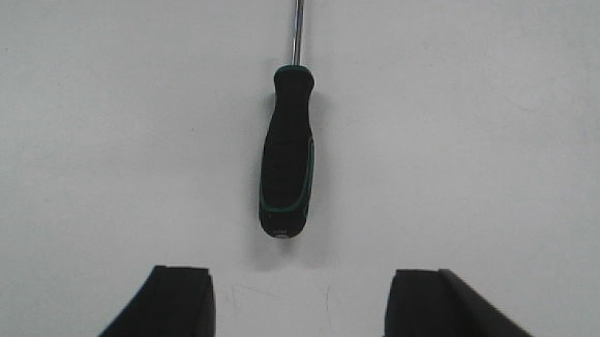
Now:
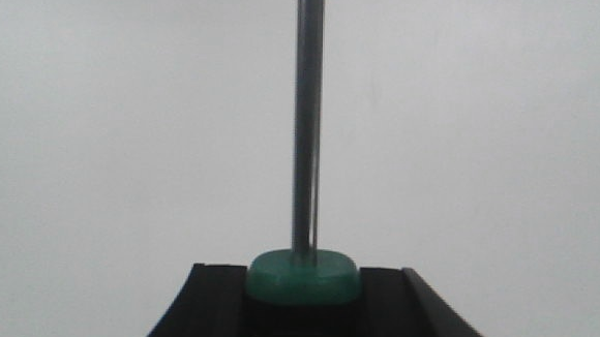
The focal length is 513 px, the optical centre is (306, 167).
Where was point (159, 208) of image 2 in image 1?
[162, 45]
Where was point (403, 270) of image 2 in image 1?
on the gripper
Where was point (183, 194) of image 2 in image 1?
[182, 35]
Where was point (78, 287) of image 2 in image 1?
[92, 103]
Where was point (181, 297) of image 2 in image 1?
on the gripper
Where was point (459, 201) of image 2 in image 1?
[412, 30]
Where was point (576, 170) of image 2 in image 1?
[507, 4]
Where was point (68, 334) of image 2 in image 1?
[82, 137]
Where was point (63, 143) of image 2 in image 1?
[87, 3]
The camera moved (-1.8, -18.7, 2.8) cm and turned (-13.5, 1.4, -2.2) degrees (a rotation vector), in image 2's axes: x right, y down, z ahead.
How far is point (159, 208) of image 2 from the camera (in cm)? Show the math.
In image 1: (162, 45)
Lens distortion: small
Without the rotation = (162, 45) rotated by (13.5, -1.4, 2.2) degrees = (142, -101)
Shift in y = -101 - 208 = -309 px
Pixels from centre = -101 - 167 = -268 px
Depth = (focal length × move down - pixels from centre × move ahead) / shift = (513 × (-18.7) - (-268) × 2.8) / (-309) = (-9593.1 - (-750.4)) / (-309) = -8842.7 / (-309) = 28.6 cm
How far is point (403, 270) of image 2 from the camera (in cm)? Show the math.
In image 1: it moves with the camera, so can't triangulate
Estimated depth ≈ 11.2 cm
